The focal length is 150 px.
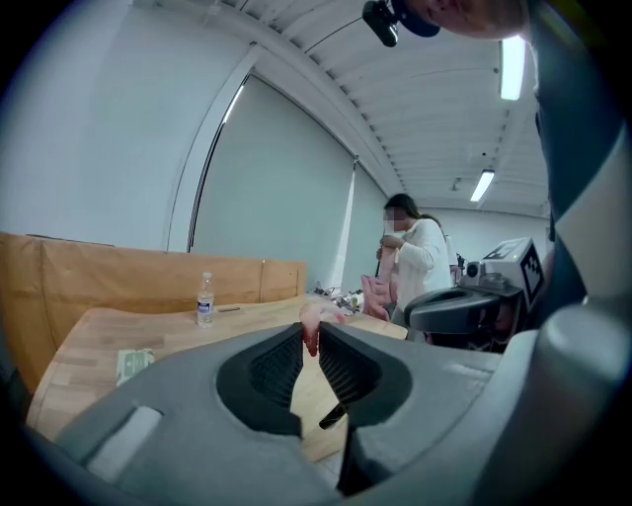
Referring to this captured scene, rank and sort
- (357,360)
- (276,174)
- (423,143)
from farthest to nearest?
(423,143) > (276,174) > (357,360)

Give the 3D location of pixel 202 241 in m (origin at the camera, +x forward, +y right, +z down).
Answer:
(0.827, -0.719, -0.062)

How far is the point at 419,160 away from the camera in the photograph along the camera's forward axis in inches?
86.82

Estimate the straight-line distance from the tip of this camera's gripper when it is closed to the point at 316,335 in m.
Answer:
0.014

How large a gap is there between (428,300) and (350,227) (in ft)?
7.201

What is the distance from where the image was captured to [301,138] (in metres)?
1.329

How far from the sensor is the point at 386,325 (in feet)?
2.579

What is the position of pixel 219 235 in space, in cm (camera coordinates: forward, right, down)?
(91.0, -64.6, -10.5)

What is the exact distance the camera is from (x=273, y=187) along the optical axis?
1187mm

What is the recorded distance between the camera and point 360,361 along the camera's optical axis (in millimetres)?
60

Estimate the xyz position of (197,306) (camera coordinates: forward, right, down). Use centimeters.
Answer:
(49.6, -47.6, 22.7)

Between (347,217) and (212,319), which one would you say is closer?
(212,319)

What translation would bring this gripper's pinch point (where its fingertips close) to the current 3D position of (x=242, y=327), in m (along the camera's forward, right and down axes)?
(0.465, -0.325, 0.282)

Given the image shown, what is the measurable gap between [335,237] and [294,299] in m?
1.135

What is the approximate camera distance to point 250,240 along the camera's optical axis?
1.098 meters

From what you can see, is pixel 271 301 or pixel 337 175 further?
pixel 337 175

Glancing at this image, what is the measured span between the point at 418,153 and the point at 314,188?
2139mm

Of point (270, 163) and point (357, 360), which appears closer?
point (357, 360)

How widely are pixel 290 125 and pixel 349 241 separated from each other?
1711 millimetres

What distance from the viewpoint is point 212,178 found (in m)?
0.814

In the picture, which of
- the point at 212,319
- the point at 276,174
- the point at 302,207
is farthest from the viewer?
the point at 302,207

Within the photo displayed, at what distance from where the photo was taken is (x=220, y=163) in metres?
0.833

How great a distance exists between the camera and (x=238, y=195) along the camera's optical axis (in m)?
0.973

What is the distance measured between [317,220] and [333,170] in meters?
0.739

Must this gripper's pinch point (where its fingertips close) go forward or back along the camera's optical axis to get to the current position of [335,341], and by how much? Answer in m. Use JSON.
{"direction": "back", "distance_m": 0.026}

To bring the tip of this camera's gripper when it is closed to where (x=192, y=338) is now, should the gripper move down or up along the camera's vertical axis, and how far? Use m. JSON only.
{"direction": "down", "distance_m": 0.265}

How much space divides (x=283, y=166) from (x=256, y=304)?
116.8 cm
